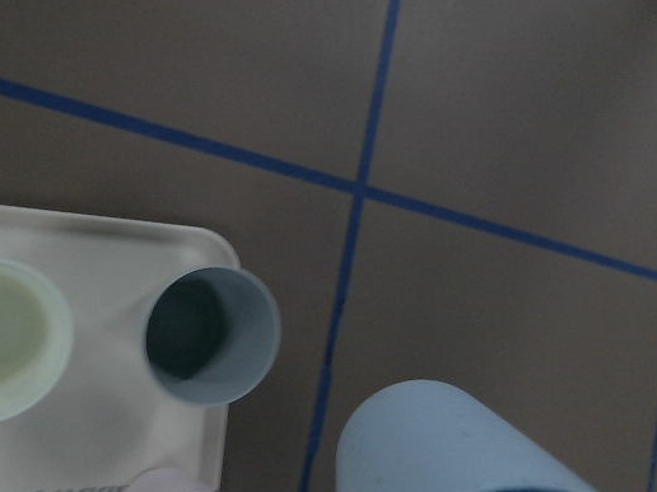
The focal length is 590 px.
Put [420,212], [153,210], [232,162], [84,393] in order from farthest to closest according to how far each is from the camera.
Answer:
[420,212]
[232,162]
[153,210]
[84,393]

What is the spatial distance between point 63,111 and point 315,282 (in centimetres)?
20.5

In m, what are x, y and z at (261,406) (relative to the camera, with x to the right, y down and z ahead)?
(-0.048, 0.114, 0.416)

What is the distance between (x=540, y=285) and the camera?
548 mm

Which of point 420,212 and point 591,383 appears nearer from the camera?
point 420,212

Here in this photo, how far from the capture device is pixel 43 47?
1.183ft

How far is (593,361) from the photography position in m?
0.577

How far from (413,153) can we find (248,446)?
0.858 feet

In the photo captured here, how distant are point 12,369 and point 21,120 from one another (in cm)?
14.9

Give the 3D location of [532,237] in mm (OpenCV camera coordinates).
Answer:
(185, -8, 546)

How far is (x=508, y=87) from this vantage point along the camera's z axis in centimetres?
53.9

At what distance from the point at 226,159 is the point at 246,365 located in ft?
0.493

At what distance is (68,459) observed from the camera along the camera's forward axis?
1.146 ft

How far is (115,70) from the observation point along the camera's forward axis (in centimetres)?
38.0

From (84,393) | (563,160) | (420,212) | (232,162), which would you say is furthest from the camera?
(563,160)

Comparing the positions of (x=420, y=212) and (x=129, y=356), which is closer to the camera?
(x=129, y=356)

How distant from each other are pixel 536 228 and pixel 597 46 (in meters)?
0.199

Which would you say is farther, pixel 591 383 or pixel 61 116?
pixel 591 383

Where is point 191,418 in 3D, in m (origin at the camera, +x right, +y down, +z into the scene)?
(-0.090, 0.115, 0.384)

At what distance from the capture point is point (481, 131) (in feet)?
1.713

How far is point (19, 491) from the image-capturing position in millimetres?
336

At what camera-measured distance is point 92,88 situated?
1.224 ft

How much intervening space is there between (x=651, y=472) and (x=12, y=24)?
687 mm
